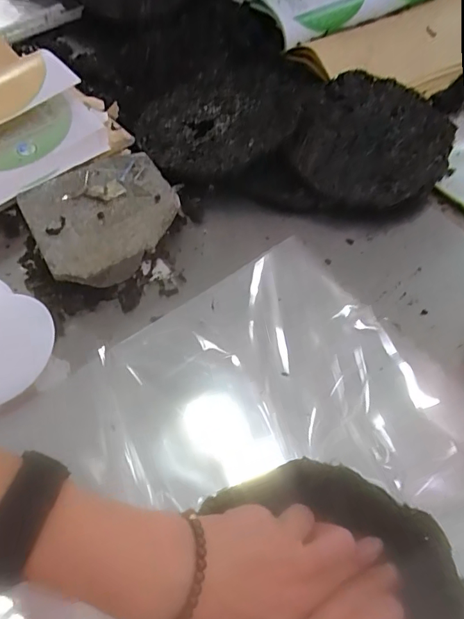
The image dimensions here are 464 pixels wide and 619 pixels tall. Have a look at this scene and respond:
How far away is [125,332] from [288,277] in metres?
0.167

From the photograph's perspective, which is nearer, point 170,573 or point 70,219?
point 170,573

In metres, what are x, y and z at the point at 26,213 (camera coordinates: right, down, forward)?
(-0.210, -0.099, 0.480)

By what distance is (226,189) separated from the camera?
1.685ft

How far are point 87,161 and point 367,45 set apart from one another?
0.423 m

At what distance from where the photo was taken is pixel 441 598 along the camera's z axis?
10.45 inches

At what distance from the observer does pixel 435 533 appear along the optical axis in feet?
0.921

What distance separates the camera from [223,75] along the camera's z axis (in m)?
0.603

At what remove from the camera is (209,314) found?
0.446 m

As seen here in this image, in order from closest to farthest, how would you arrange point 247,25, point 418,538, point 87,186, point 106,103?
point 418,538 → point 87,186 → point 106,103 → point 247,25

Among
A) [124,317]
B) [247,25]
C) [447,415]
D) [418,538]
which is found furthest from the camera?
[247,25]

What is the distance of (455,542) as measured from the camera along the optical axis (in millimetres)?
301

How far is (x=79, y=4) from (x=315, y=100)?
1.398ft

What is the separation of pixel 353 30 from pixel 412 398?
0.548m

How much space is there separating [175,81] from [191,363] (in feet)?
1.373

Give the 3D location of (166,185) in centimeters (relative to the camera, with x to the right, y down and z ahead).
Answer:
(-7.1, -13.4, 50.7)

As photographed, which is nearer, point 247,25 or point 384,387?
point 384,387

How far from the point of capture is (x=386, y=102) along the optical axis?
1.831 ft

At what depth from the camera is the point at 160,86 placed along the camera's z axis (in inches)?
25.16

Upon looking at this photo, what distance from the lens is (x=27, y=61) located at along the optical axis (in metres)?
0.554

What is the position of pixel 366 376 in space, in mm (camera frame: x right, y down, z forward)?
(114, 57, 395)

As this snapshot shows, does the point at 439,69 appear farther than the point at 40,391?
Yes

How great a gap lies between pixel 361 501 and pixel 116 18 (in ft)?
2.485
